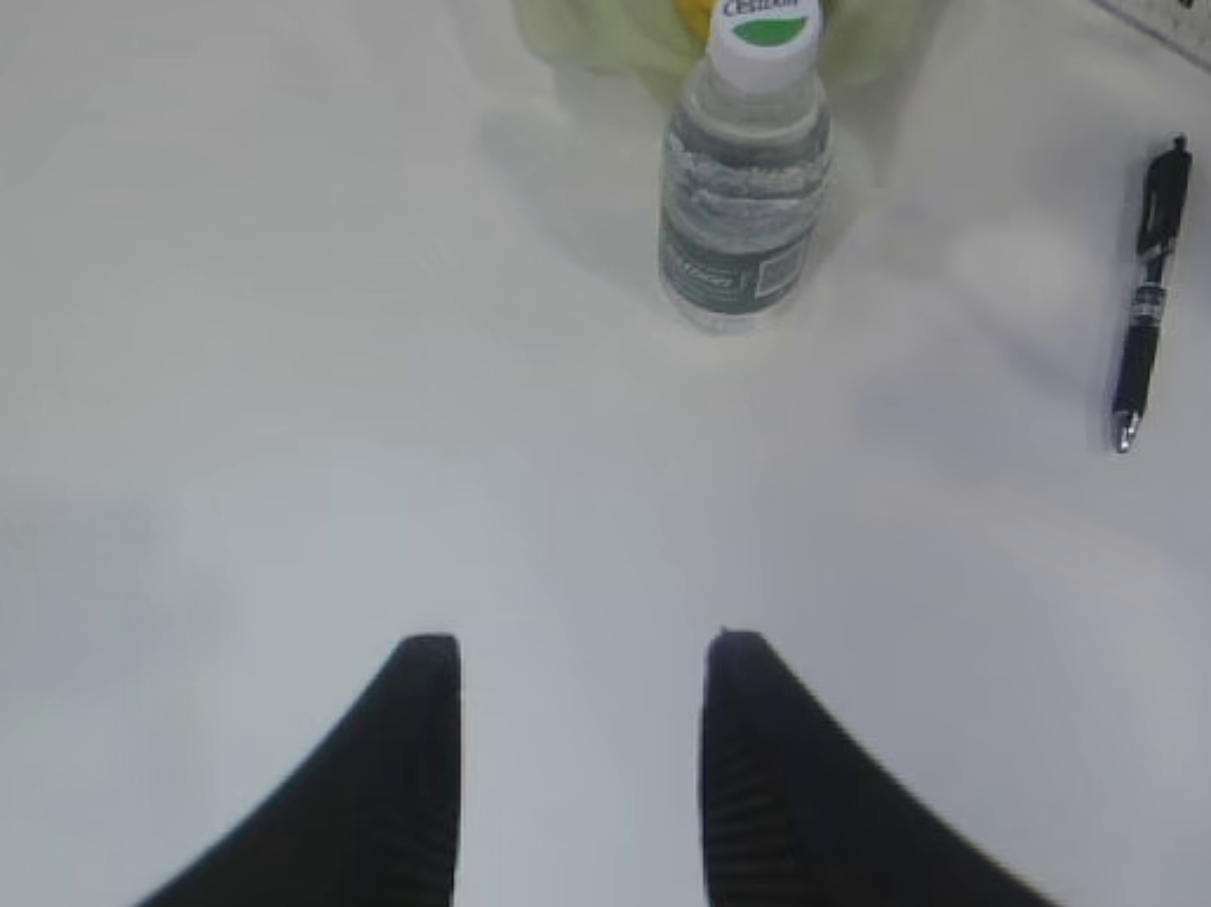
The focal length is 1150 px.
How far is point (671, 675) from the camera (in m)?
0.445
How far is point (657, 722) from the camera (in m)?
0.440
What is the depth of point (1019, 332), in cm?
47.9
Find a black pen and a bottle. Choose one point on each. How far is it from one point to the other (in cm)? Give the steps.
Black pen: at (1165, 191), depth ≈ 48.6 cm
Bottle: at (748, 151), depth ≈ 36.8 cm
Difference in the image plane ≈ 19.3 cm
Depth difference = 48.6 − 36.8 = 11.8 cm
Distance = √(difference in the image plane² + depth difference²) = √(19.3² + 11.8²) = 22.6 cm
